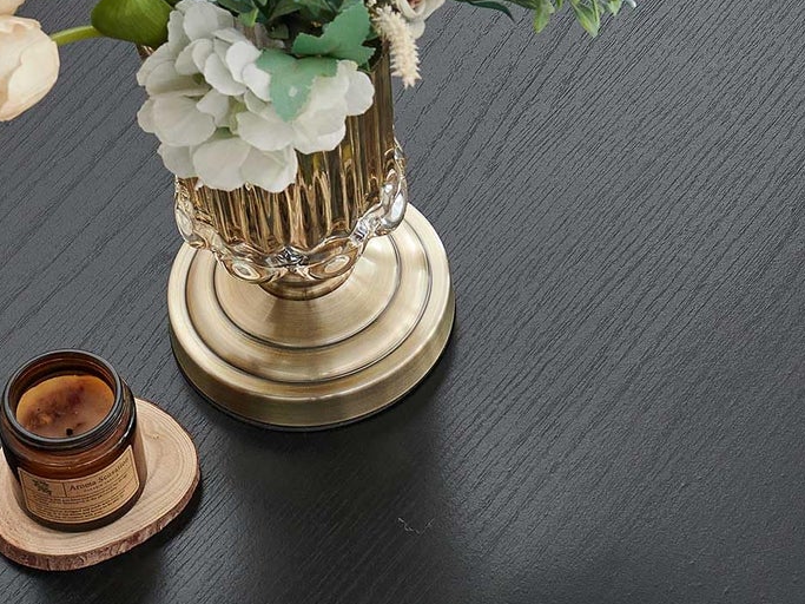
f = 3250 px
[request] Would a ruler show the candle in jar seen at (72, 440) as wider than 0.4 feet?
[reply] No
[request] Depth reading at the wooden coaster seen at (110, 536) in feet? Roughly is fine. Just the number.
[reply] 5
